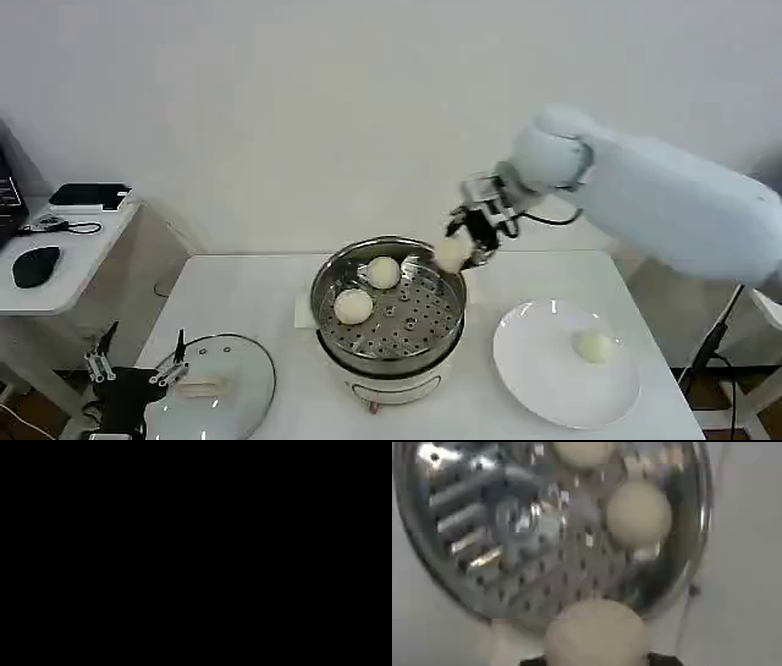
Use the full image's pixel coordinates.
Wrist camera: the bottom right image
Measured in 3D, the distance from the steamer located at x=484, y=497 to the spot at pixel x=516, y=659 is 23.5 cm.
Along the camera's viewing axis, the steamer located at x=484, y=497 is 34.3 cm out.
From the camera's viewpoint, the closer of the spot at pixel x=675, y=612 and the spot at pixel x=553, y=462 is the spot at pixel x=553, y=462.
Along the camera's viewing axis, the spot at pixel x=516, y=659 is 47.0 cm out.
The 3D distance between the spot at pixel x=553, y=462 and the spot at pixel x=523, y=593 comes to 14.1 cm.
The spot at pixel x=683, y=609 appears at a camera distance of 59.8 cm.
Looking at the spot at pixel x=741, y=527 and the spot at pixel x=495, y=562, the camera sits closer to the spot at pixel x=495, y=562.
